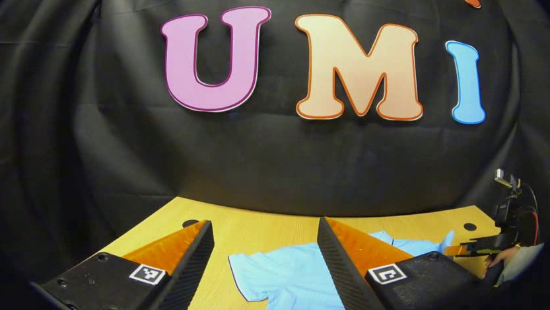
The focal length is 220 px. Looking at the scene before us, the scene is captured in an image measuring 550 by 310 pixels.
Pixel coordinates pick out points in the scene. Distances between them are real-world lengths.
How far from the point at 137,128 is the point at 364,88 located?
633mm

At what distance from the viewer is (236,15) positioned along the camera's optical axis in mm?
407

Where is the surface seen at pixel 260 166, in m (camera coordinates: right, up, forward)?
(-0.036, -0.034, 0.531)

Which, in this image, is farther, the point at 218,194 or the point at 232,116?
the point at 218,194

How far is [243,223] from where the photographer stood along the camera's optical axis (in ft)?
1.713

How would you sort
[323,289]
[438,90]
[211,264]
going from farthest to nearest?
[438,90] → [211,264] → [323,289]

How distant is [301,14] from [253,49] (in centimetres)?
16.9

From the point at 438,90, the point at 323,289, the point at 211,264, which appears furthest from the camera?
the point at 438,90

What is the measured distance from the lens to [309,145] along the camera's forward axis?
50.0 centimetres

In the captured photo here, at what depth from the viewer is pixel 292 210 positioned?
0.571 m

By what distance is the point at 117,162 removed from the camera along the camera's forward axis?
0.560m

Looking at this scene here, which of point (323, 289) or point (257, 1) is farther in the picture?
point (257, 1)

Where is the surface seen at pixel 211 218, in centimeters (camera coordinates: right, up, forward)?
(-16.7, -19.6, 52.7)

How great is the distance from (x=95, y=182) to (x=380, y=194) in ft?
3.161

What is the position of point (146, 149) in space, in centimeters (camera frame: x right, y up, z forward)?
(-38.0, 0.9, 54.7)

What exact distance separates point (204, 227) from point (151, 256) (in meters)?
0.051

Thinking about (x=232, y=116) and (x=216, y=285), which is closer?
(x=216, y=285)

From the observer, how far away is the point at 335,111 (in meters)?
0.463

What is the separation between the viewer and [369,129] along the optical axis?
1.547ft

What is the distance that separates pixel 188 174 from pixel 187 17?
1.673 ft

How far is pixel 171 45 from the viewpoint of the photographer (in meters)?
0.451

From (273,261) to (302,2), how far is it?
2.297 ft

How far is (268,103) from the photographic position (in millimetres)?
475
